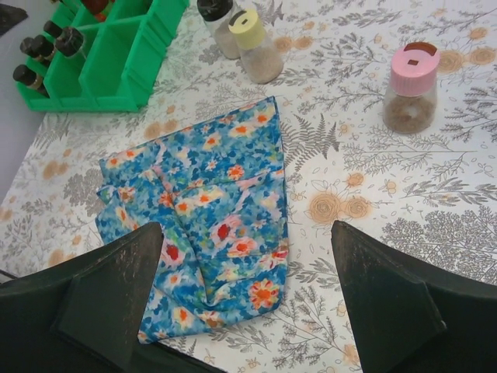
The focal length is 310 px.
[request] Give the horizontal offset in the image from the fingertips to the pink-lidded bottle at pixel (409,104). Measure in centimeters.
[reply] 18.9 centimeters right
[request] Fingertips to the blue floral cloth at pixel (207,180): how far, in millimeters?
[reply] 343 millimeters
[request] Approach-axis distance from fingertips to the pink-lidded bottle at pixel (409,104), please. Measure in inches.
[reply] 8.8 inches
